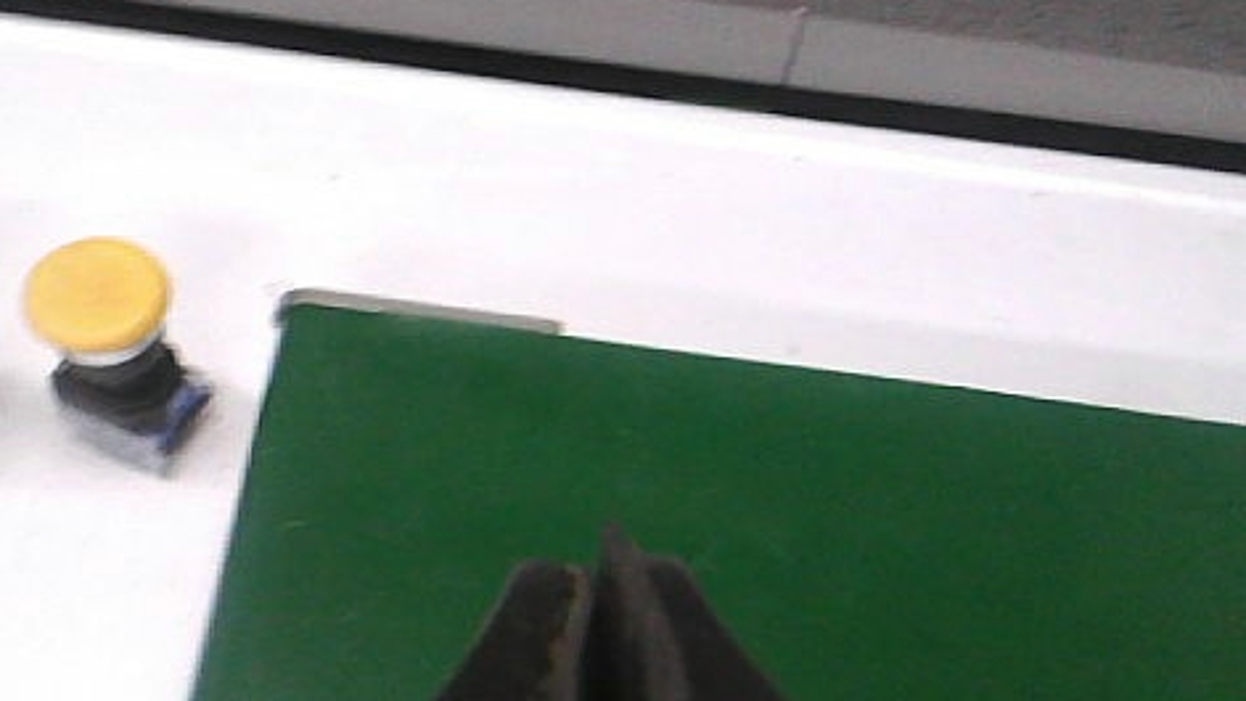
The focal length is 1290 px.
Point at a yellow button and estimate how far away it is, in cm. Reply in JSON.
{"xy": [99, 292], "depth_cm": 35.2}
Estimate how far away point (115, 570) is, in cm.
38.4
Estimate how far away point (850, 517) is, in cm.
34.5
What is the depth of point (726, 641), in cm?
10.1
